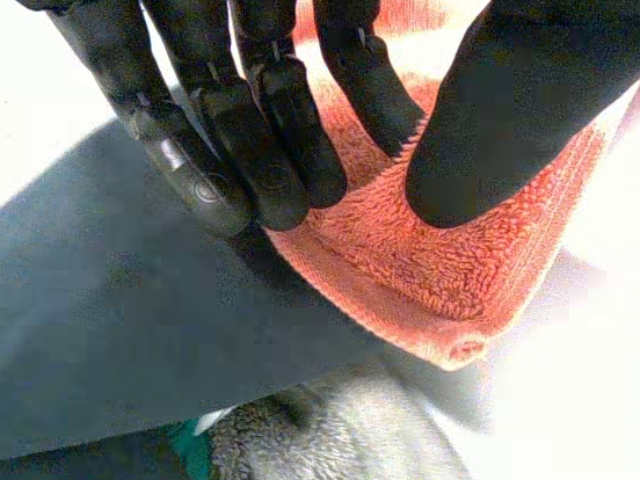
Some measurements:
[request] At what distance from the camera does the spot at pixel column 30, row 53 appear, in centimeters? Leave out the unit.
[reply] 48.6
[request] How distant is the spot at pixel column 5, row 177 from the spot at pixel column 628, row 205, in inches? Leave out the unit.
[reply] 23.1
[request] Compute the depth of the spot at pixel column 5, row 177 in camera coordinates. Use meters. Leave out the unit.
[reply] 0.512
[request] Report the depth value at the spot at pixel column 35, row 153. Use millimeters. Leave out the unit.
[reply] 517
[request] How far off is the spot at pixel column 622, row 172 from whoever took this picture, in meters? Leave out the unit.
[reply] 0.161
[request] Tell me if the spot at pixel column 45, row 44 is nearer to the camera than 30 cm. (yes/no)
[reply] no
